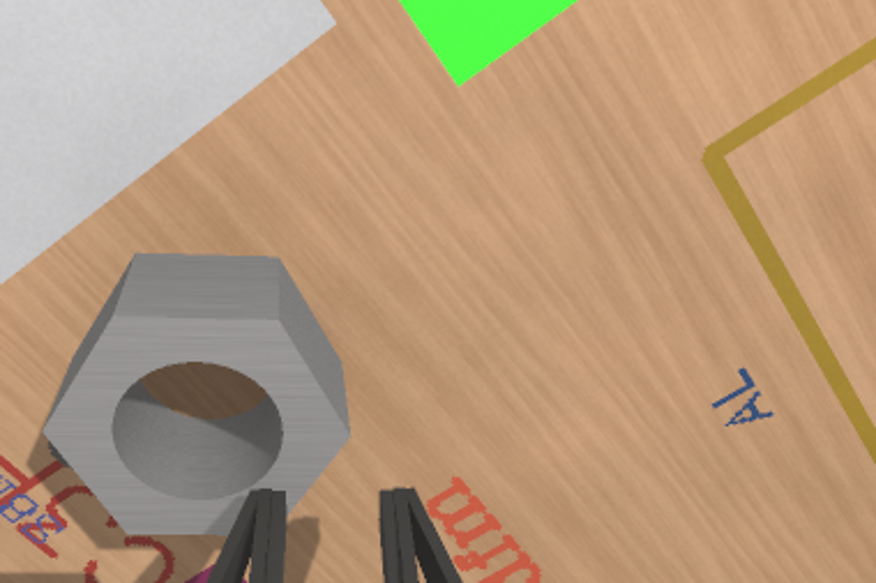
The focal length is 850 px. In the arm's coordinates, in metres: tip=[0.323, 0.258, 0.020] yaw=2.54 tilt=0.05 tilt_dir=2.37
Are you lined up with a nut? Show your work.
Nut: pixel (183, 452)
Spot straight below the gripper: (324, 401)
Offset right in the picture ≈ -0.024 m
Offset up in the picture ≈ -0.003 m
Picture right, in the arm's axes = (cos(yaw), sin(yaw)) = (cos(2.54), sin(2.54)) = (-0.824, 0.566)
Picture up, in the arm's axes = (-sin(yaw), cos(yaw)) = (-0.566, -0.824)
Move = offset right × picture right + offset up × picture up = -0.024 × (-0.824, 0.566) + (-0.003) × (-0.566, -0.824) = (0.021, -0.011) m
Target = tip + move = (0.323, 0.258) + (0.021, -0.011) = (0.344, 0.247) m
Distance to move = √(0.021² + (-0.011)²) = 0.024 m
Lined up (within 0.02 m)? 0.024 ≥ 0.02, so no
